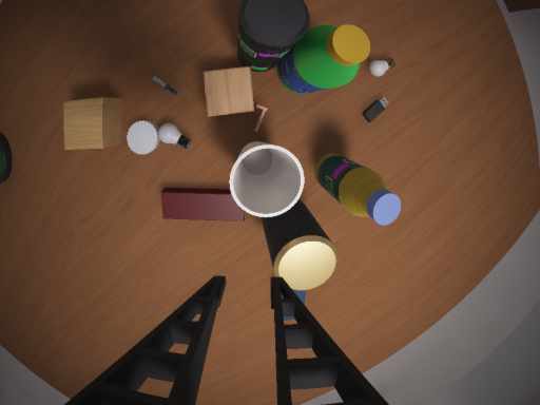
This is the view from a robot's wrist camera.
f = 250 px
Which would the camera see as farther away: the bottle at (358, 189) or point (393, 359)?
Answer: point (393, 359)
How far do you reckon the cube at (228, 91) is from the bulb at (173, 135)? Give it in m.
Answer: approximately 0.085 m
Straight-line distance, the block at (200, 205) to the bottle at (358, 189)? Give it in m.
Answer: approximately 0.188 m
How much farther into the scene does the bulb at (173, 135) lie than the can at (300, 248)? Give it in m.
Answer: approximately 0.044 m
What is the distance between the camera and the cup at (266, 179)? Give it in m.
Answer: approximately 0.302 m
